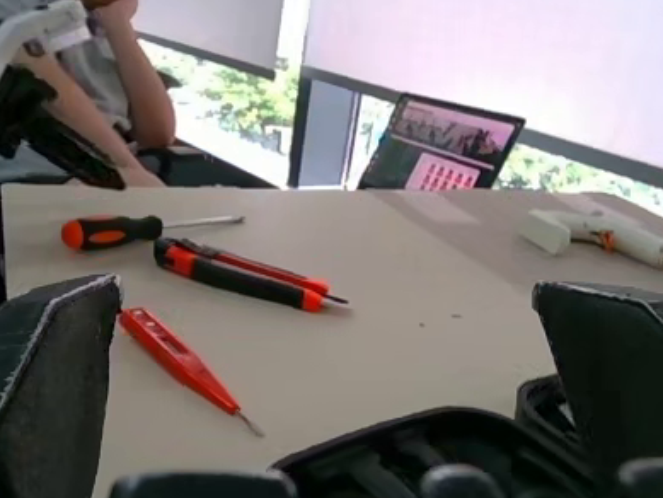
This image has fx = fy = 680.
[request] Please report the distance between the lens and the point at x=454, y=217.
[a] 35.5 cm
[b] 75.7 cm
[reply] b
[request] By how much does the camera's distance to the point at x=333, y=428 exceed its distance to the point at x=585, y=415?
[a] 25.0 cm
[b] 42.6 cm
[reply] a
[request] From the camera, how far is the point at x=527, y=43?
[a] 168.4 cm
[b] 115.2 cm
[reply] b
